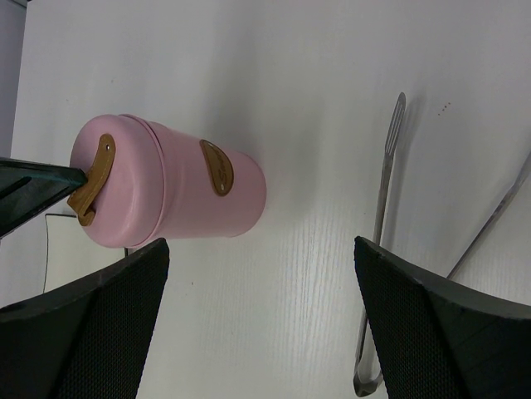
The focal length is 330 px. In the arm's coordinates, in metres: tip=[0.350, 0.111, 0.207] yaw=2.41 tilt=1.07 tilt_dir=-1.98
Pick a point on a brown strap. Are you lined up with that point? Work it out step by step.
Brown strap: pixel (80, 201)
Where the gripper would land, going straight down: (359, 240)
Error right in the picture ≈ -0.172 m
Error up in the picture ≈ 0.033 m
Picture right, in the arm's axes = (cos(yaw), sin(yaw)) = (cos(2.41), sin(2.41)) = (-0.744, 0.668)
Picture up, in the arm's axes = (-sin(yaw), cos(yaw)) = (-0.668, -0.744)
Move = error right · picture right + error up · picture up = -0.172 · (-0.744, 0.668) + 0.033 · (-0.668, -0.744) = (0.106, -0.139) m
Goal = tip + move = (0.350, 0.111) + (0.106, -0.139) = (0.456, -0.028) m
Length of the move = √(0.106² + (-0.139)²) = 0.175 m
Lined up (within 0.02 m)? 0.175 ≥ 0.02, so no
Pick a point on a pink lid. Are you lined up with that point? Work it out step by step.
Pink lid: pixel (128, 205)
Where the gripper would land, going straight down: (359, 240)
Error right in the picture ≈ -0.127 m
Error up in the picture ≈ 0.028 m
Picture right, in the arm's axes = (cos(yaw), sin(yaw)) = (cos(2.41), sin(2.41)) = (-0.744, 0.668)
Picture up, in the arm's axes = (-sin(yaw), cos(yaw)) = (-0.668, -0.744)
Move = error right · picture right + error up · picture up = -0.127 · (-0.744, 0.668) + 0.028 · (-0.668, -0.744) = (0.076, -0.106) m
Goal = tip + move = (0.350, 0.111) + (0.076, -0.106) = (0.426, 0.005) m
Length of the move = √(0.076² + (-0.106)²) = 0.130 m
Lined up (within 0.02 m)? 0.130 ≥ 0.02, so no
